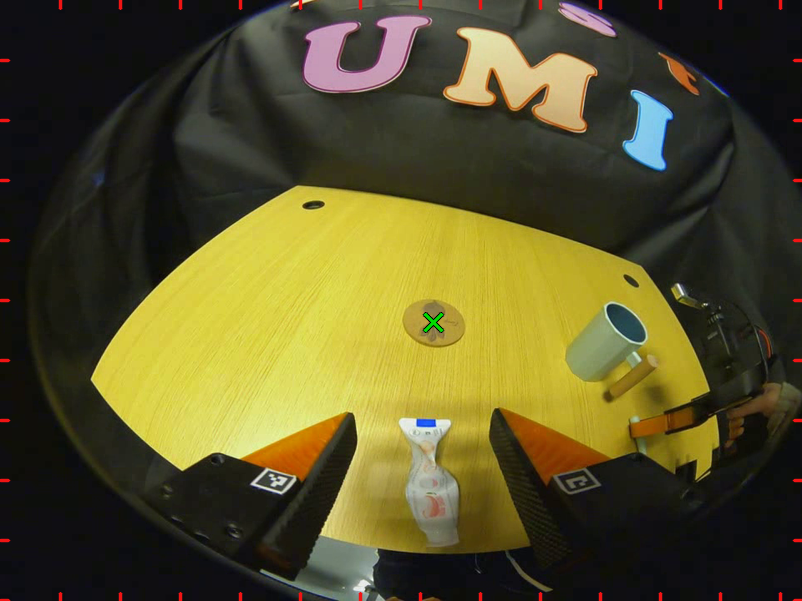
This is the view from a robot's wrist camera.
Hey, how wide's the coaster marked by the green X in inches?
3.5 inches
